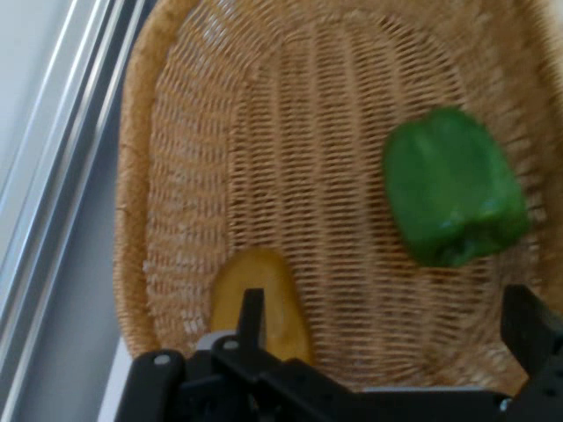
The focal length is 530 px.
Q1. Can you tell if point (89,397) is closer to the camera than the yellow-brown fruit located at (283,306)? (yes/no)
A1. no

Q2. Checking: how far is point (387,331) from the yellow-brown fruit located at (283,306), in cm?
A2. Roughly 6.9 cm in a straight line.

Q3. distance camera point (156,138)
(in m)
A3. It's about 0.369 m away.

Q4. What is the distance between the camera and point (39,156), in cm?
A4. Point (39,156) sits about 51.0 cm away.

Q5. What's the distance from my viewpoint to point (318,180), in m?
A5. Depth: 0.372 m.

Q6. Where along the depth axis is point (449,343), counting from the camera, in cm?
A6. Its depth is about 31.3 cm.

